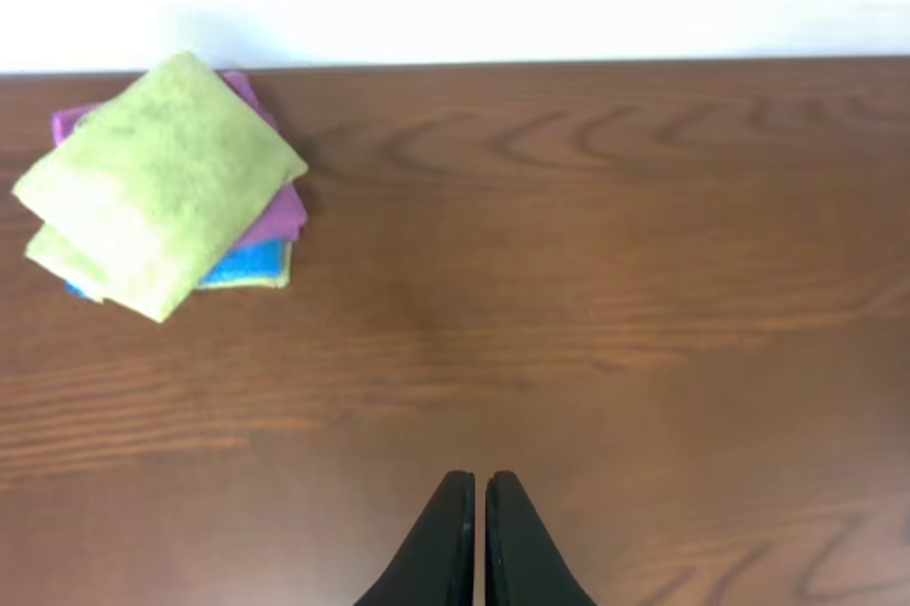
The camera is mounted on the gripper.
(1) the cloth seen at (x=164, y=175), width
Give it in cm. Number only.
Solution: 15.9
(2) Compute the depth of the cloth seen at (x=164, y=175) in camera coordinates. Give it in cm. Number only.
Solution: 36.6
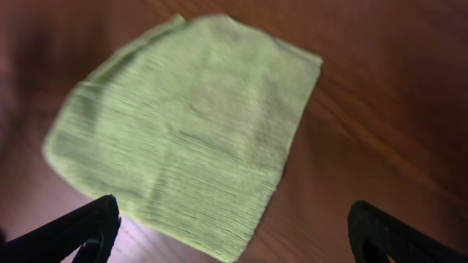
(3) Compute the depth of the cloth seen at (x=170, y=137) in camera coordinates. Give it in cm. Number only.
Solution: 31.7
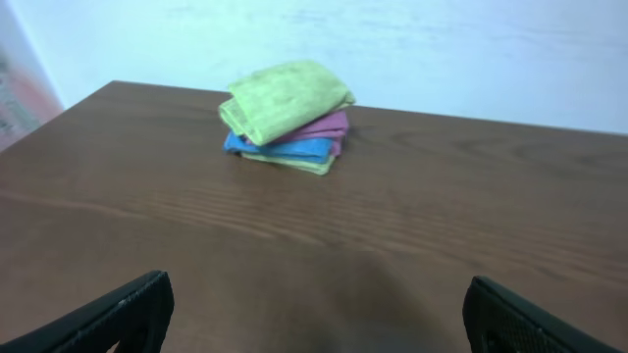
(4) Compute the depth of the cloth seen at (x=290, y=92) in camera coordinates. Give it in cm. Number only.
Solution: 43.5
